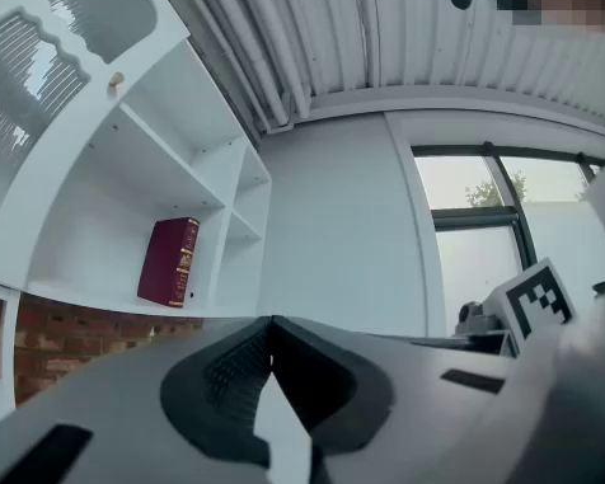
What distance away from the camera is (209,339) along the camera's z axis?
7.6 centimetres

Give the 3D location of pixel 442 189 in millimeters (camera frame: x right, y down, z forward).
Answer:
(1147, -392, 1380)

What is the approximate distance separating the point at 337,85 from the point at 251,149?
1231 mm

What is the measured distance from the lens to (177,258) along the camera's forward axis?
0.396m

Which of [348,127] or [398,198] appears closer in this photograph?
[398,198]

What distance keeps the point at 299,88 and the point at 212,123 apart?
0.734m

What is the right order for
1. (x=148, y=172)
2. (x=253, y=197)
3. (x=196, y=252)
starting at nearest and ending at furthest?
(x=148, y=172)
(x=196, y=252)
(x=253, y=197)

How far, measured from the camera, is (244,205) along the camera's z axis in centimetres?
88.2

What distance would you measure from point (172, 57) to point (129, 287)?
2.234 feet

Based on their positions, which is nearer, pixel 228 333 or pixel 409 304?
pixel 228 333

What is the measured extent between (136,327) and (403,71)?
88.75 inches

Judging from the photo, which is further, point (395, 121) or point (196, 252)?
point (395, 121)

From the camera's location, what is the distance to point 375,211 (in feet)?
3.637

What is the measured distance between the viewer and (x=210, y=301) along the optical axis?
456 millimetres

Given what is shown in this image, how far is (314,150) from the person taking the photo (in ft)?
4.421

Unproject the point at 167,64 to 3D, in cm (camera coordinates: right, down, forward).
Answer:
(-37.2, -51.2, 32.8)

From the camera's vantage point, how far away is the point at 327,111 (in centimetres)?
130.0

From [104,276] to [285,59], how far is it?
1282 millimetres

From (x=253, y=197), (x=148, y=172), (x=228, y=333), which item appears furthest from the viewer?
(x=253, y=197)

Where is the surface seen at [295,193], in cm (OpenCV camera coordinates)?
(-4.2, -32.0, 124.5)

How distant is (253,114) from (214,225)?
1.302 metres

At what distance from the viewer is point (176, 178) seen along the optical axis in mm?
397

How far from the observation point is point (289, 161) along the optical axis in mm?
1353
